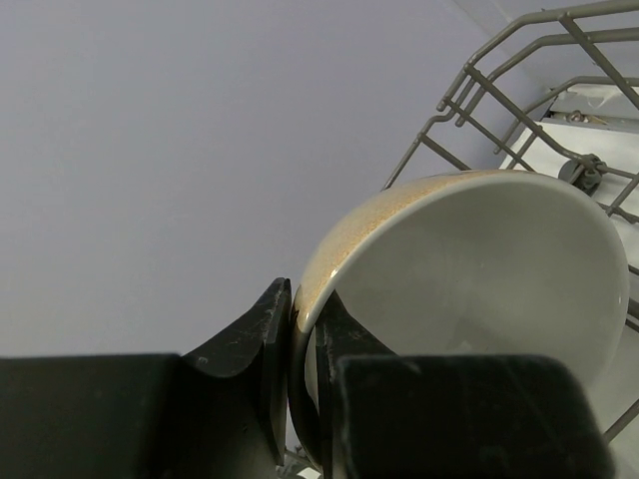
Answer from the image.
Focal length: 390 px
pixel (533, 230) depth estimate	13.9 centimeters
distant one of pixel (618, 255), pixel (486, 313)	pixel (486, 313)
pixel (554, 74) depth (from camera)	39.0 centimeters
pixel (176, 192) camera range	37.9 centimeters
